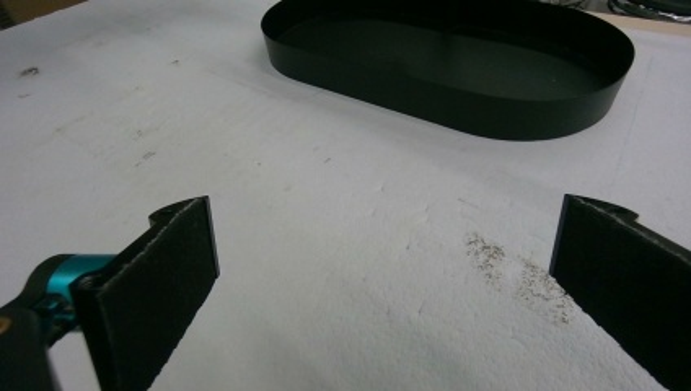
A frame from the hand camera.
**Question:** What's the range from the camera to the point at <564, 359>?
**Answer:** 5 inches

**Question:** Determine whether the point at <131, 46> or the point at <432, 316> is closer to the camera.
**Answer:** The point at <432, 316>

**Question:** How far is the point at <533, 357> from where the picture was taken?
**Answer:** 5 inches

**Question:** what is distance of the point at <140, 166> to the camera
**Answer:** 9 inches

**Question:** What's the camera depth reading for the point at <481, 62>?
**Answer:** 11 inches

**Question:** How far is the point at <145, 132> from where the picture was taken?
**Answer:** 10 inches

